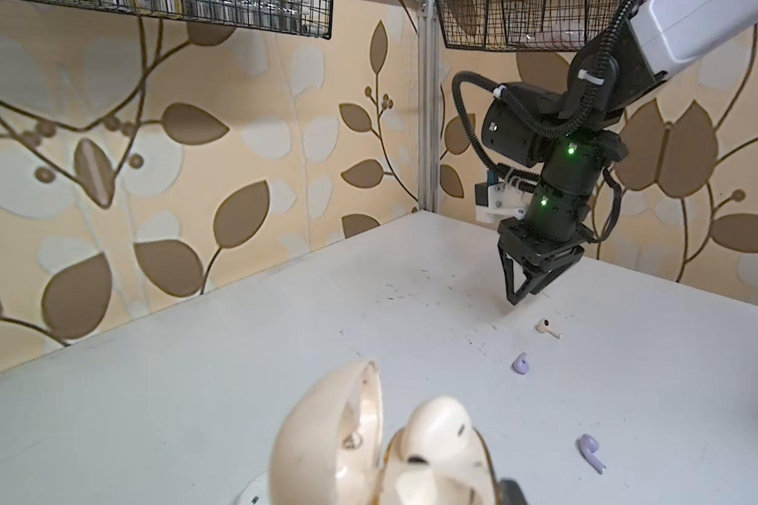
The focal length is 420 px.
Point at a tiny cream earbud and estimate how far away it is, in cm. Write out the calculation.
Position in the image: (438, 429)
Edges: (400, 440), (469, 419)
Apparent size = √((469 - 400)² + (440 - 419)²) = 72 px
Actual size ≈ 1.6 cm
Depth = focal length · actual size / apparent size = 420 · 1.6 / 72 = 9.3 cm
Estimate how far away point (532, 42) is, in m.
0.63
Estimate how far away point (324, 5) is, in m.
0.49
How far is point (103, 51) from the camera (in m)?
0.47
